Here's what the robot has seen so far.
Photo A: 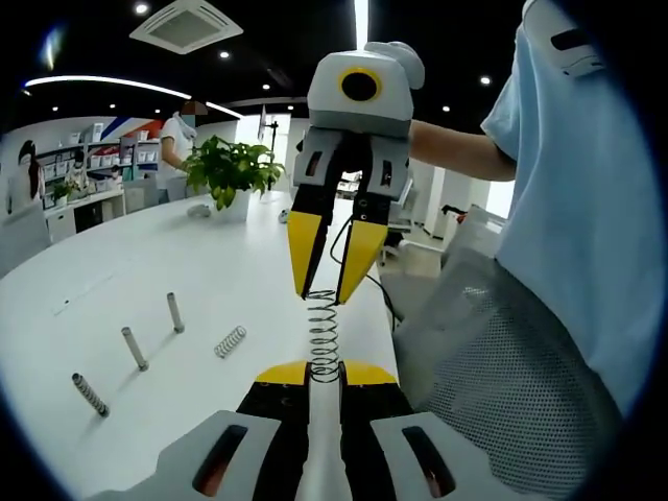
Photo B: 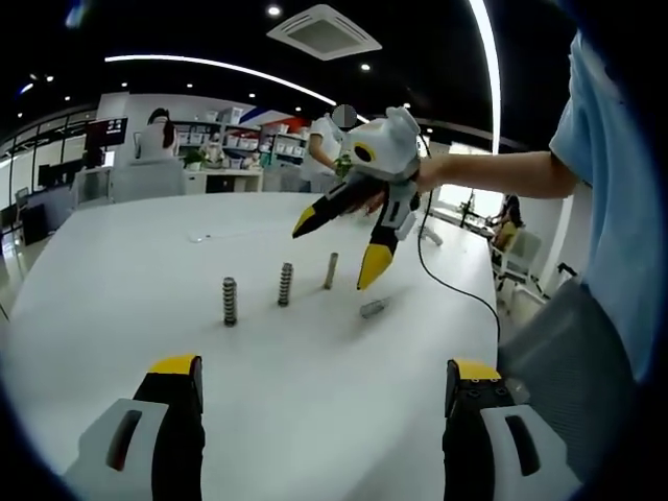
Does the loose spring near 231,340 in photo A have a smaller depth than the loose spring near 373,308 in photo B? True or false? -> True.
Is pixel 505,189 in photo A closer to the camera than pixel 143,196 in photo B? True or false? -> False.
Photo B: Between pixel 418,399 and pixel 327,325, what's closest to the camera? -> Pixel 418,399.
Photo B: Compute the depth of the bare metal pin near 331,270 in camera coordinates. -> 34.1 cm.
